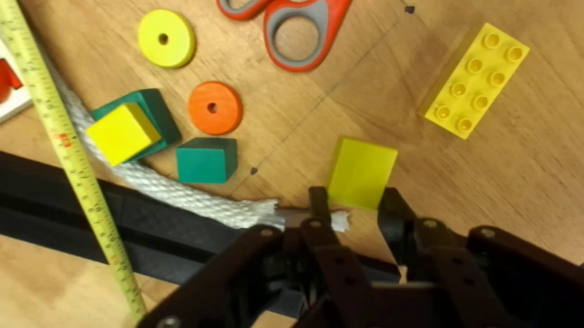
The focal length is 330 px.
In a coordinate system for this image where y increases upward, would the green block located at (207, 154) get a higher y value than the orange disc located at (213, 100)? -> no
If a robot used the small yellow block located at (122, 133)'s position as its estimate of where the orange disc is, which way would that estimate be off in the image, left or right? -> left
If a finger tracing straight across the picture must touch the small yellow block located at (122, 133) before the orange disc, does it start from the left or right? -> left
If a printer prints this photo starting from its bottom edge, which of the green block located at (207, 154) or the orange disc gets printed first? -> the green block
